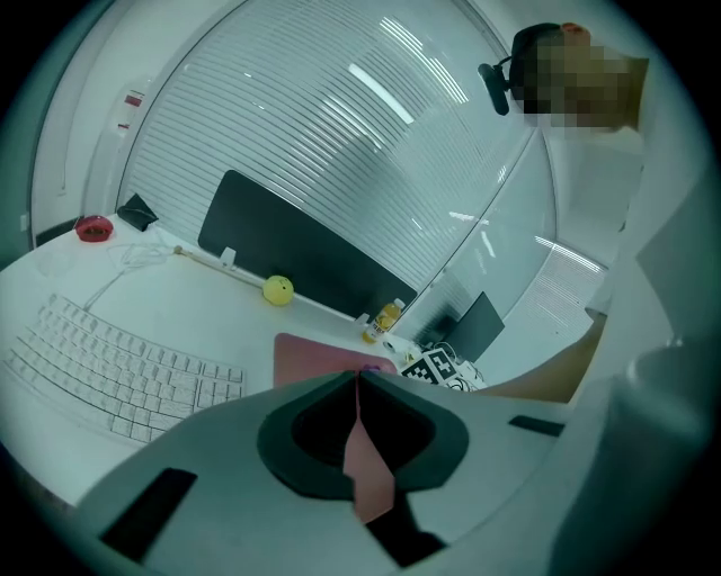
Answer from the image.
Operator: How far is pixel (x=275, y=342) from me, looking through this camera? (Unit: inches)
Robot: ~14 in
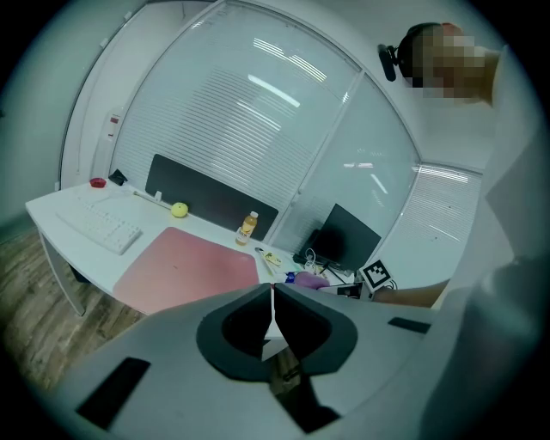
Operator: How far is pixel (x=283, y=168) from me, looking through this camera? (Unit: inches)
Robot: ~29 in
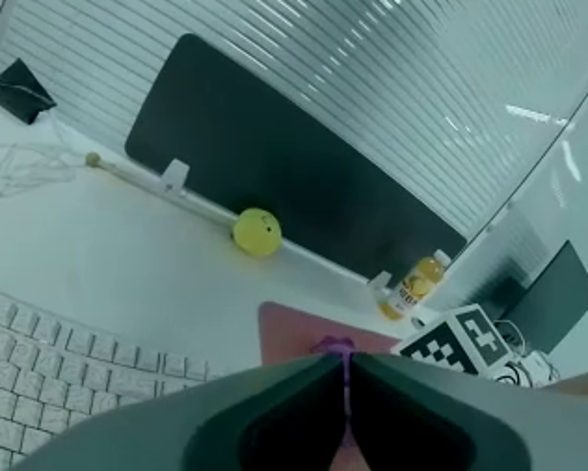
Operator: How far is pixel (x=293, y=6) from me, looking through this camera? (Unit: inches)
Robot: ~15 in
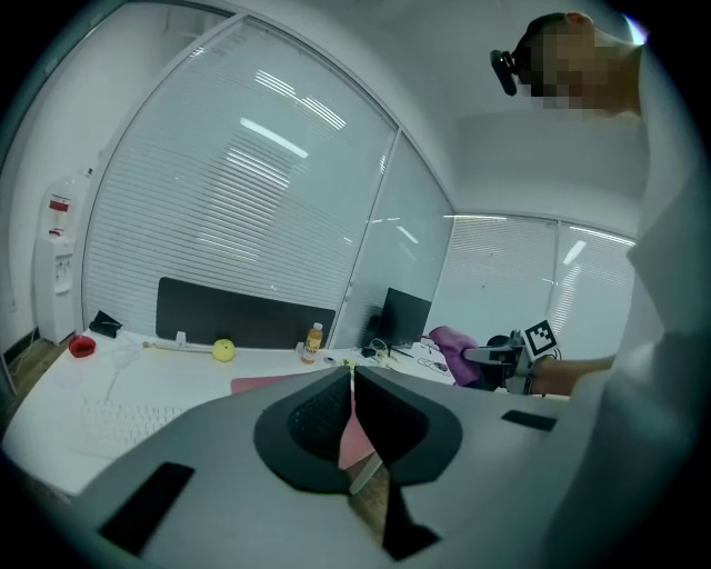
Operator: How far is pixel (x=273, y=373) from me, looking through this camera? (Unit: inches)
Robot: ~22 in
